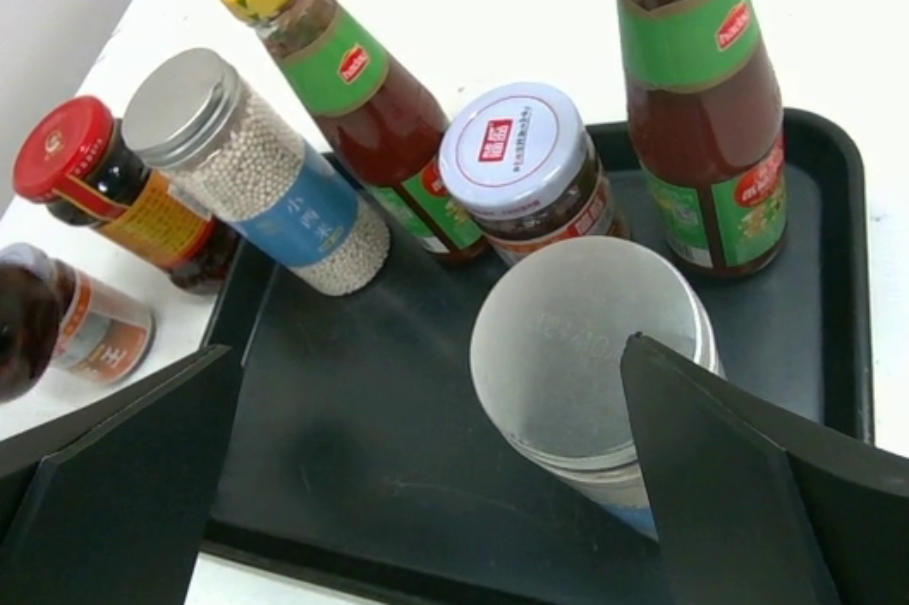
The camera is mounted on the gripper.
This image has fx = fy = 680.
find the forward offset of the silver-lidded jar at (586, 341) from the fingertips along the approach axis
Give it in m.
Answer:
Roughly 0.009 m.
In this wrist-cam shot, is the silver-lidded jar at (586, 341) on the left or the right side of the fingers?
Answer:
Right.
